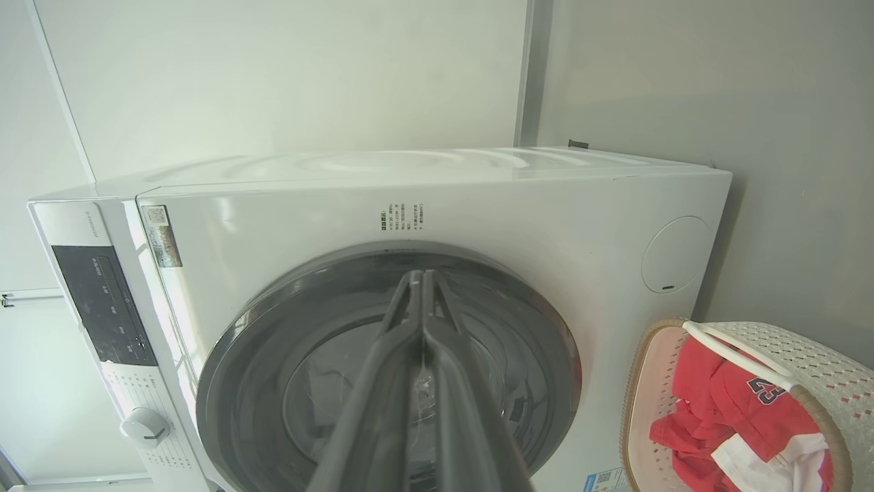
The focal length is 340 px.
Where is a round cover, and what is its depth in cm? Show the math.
Pixel: (676, 255)
Opposite edges: (664, 293), (689, 216)
Span in pixels = √((689 − 664)² + (293 − 216)²) = 81 px
True span ≈ 10.9 cm
Depth = focal length × true span ÷ span in pixels = 340 × 10.9 ÷ 81 = 45.8 cm
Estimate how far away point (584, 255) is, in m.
0.430
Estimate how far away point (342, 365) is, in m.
0.445
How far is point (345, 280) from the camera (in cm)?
36.1
